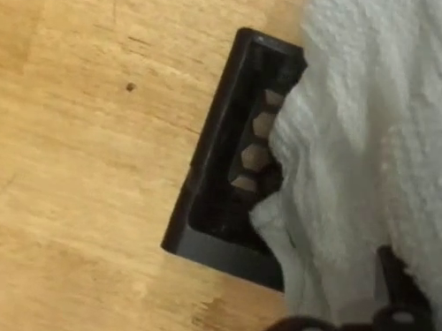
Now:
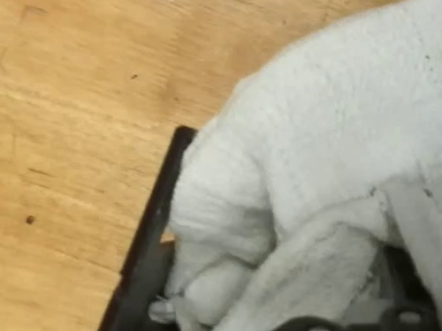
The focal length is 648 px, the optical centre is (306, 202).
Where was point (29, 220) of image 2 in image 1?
[129, 87]
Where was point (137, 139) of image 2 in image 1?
[233, 12]
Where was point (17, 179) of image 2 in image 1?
[117, 47]
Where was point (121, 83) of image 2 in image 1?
out of view
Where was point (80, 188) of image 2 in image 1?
[178, 58]
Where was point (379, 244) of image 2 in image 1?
moved
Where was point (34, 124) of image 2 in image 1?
out of view
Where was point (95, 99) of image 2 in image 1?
out of view
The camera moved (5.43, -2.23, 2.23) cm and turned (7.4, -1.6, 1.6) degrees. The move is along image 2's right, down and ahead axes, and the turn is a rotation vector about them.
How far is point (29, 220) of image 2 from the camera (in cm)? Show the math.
Same point in image 1: (129, 87)
Lens distortion: small
With the camera's turn undone = (129, 87) rotated by (-7.4, 1.6, -1.6) degrees = (149, 177)
Parallax in x = 149 - 29 = 120 px
Pixels from centre = 149 - 306 = -157 px
Depth = (focal length · move right - pixels from centre · move ahead) / parallax = (648 · 5.43 - (-157) · 2.23) / 120 = (3518.64 - (-350.11)) / 120 = 3868.75 / 120 = 32.2 cm
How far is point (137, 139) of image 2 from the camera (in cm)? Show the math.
Same point in image 1: (233, 12)
Lens distortion: small
With the camera's turn undone = (233, 12) rotated by (-7.4, 1.6, -1.6) degrees = (249, 102)
Parallax in x = 249 - 137 = 112 px
Pixels from centre = 249 - 306 = -57 px
Depth = (focal length · move right - pixels from centre · move ahead) / parallax = (648 · 5.43 - (-57) · 2.23) / 112 = (3518.64 - (-127.11)) / 112 = 3645.75 / 112 = 32.6 cm
